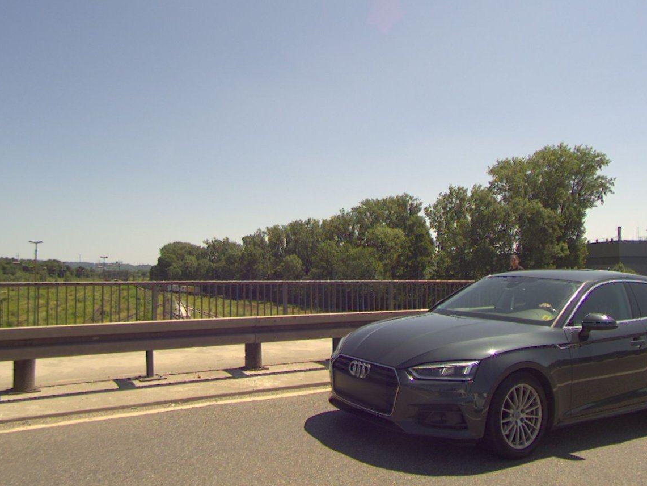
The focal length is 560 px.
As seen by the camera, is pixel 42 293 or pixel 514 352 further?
pixel 42 293

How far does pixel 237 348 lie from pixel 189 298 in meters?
1.58

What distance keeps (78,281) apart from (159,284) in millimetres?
1352

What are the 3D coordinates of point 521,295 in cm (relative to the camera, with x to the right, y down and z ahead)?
(230, 59, 678)

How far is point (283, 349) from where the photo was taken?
7990 millimetres

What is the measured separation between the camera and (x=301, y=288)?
10.5m

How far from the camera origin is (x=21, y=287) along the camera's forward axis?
7.82 m

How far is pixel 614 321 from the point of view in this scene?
5111mm

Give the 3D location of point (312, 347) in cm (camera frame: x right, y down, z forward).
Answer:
(-18, 150, 832)

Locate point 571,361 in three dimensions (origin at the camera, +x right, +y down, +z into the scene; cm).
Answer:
(205, 95, 486)

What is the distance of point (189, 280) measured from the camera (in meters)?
9.33

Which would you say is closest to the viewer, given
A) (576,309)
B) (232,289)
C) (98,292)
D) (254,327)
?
(576,309)

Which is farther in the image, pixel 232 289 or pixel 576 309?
pixel 232 289

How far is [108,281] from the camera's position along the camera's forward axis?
8636 millimetres

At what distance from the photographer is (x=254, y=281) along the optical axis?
10151 millimetres

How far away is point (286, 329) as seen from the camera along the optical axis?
6916mm

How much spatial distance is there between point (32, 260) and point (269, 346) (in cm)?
4394

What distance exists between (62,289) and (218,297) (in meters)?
2.54

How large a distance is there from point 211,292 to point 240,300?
686 millimetres

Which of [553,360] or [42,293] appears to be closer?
[553,360]

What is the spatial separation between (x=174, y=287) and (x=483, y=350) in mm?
5996

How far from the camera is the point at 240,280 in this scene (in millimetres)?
9849

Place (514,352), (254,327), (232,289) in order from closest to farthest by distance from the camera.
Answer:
(514,352)
(254,327)
(232,289)
